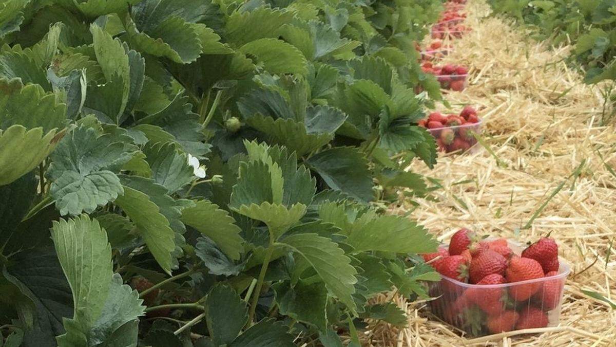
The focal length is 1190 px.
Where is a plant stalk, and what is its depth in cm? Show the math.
Position in the image: (261, 281)
Edge pixels: (247, 326), (270, 234)
Span in the image = √((270 - 247)² + (326 - 234)²) = 95 px
Physical span ≈ 8.8 cm
Distance from the camera = focal length · physical span / span in the image = 1190 · 8.8 / 95 = 110.2 cm
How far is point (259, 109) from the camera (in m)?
1.304
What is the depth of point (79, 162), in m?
0.911
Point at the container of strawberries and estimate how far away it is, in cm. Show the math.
Position in the image: (496, 284)
Edge pixels: (427, 282), (563, 286)
Span in the image = √((563 - 427)² + (286 - 282)²) = 136 px
Physical span ≈ 19.3 cm
Distance from the camera = focal length · physical span / span in the image = 1190 · 19.3 / 136 = 168.9 cm
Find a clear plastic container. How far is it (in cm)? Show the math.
Position in the image: (499, 304)
Edge pixels: (430, 309), (561, 298)
Span in the image = √((561 - 430)² + (309 - 298)²) = 131 px
Physical span ≈ 18.7 cm
Distance from the camera = focal length · physical span / span in the image = 1190 · 18.7 / 131 = 169.9 cm
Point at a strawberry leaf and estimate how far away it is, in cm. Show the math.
Position in the image: (326, 264)
Edge pixels: (299, 234), (356, 309)
Span in the image = √((356 - 299)² + (309 - 234)²) = 94 px
Physical span ≈ 7.9 cm
Distance from the camera = focal length · physical span / span in the image = 1190 · 7.9 / 94 = 100.0 cm
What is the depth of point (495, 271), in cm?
169.5
